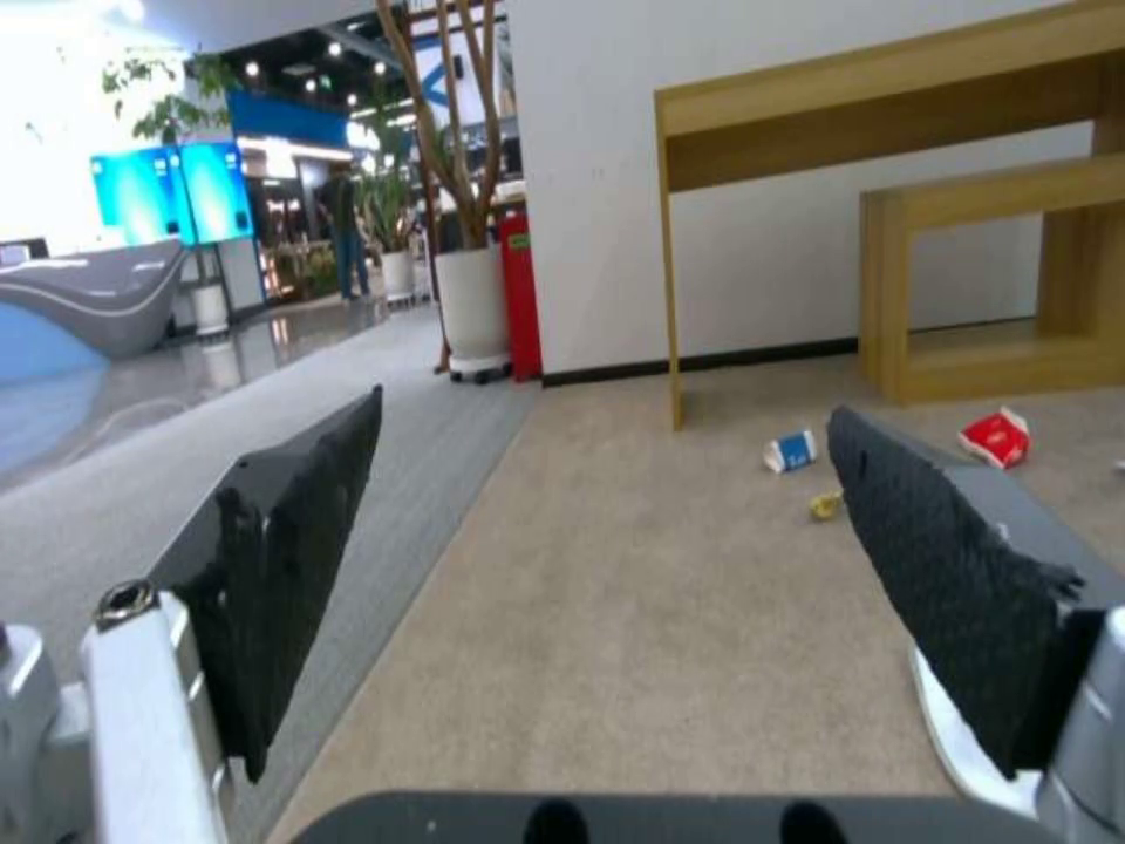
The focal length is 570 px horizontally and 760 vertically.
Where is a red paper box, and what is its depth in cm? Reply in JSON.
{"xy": [997, 435], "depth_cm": 119.5}
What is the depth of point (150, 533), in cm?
159.9
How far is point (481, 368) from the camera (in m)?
2.528
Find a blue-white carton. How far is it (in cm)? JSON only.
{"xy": [790, 449], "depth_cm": 130.8}
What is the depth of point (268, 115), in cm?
622.5
